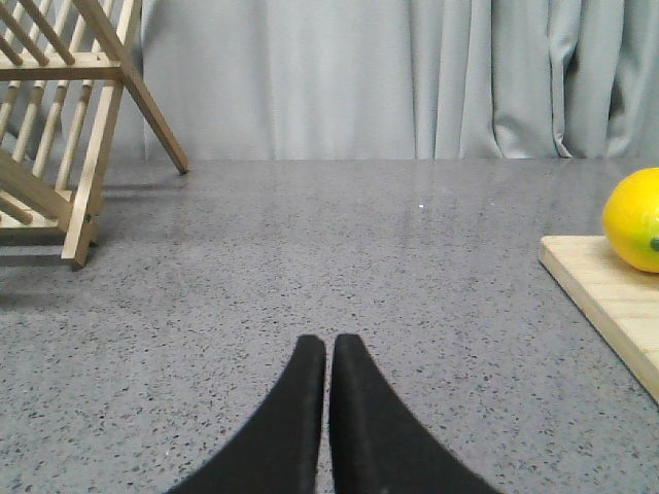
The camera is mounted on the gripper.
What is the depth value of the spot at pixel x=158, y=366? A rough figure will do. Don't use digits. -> Two hundred seventy-six millimetres.
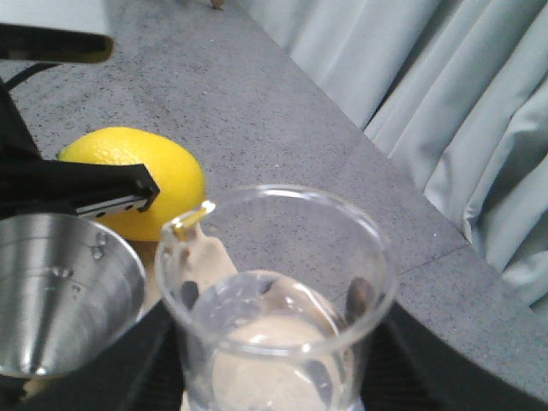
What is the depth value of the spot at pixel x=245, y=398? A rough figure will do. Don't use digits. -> Ninety millimetres.
